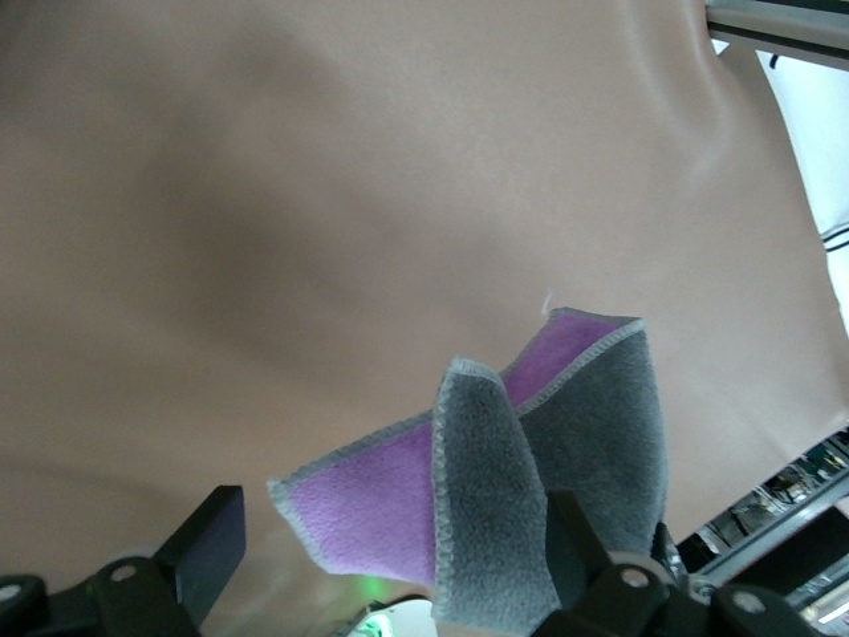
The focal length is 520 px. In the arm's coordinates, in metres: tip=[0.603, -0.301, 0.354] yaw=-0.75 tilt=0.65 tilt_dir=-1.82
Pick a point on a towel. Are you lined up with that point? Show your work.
Towel: at (369, 510)
Spot straight below the gripper: (372, 451)
Gap right in the image ~ -0.006 m
Gap up in the image ~ -0.016 m
Image right, in the arm's axes = (cos(yaw), sin(yaw)) = (cos(-0.75), sin(-0.75)) = (0.732, -0.682)
Image up, in the arm's axes = (-sin(yaw), cos(yaw)) = (0.682, 0.732)
Move = gap right * image right + gap up * image up = -0.006 * (0.732, -0.682) + (-0.016) * (0.682, 0.732) = (-0.015, -0.008) m
Target = tip + move = (0.603, -0.301) + (-0.015, -0.008) = (0.588, -0.309) m
Length of the move = sqrt((-0.015)**2 + (-0.008)**2) = 0.017 m
Lined up (within 0.02 m)? 0.017 < 0.02, so yes
